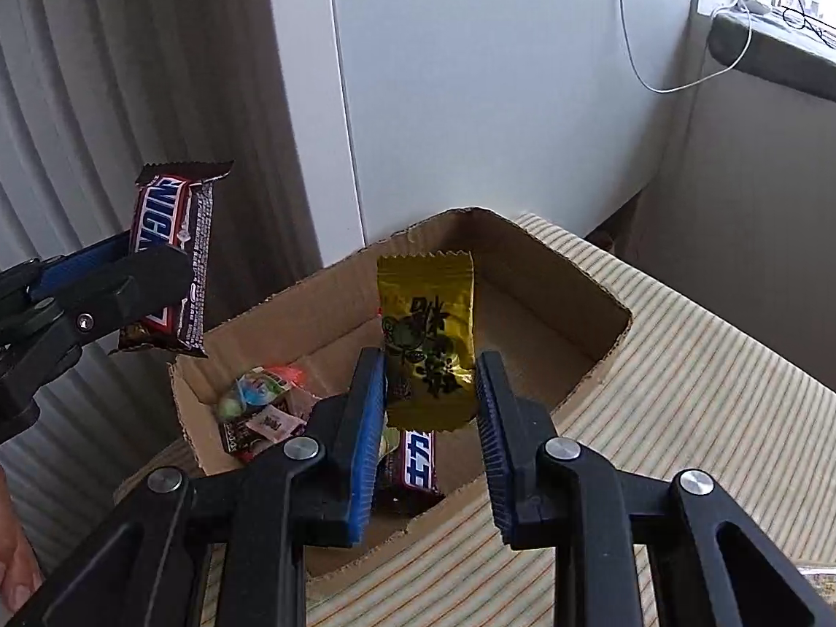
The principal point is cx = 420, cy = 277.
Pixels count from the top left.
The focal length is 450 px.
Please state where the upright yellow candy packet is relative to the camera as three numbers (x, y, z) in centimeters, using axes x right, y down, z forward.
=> (0.0, 2.4, 11.3)
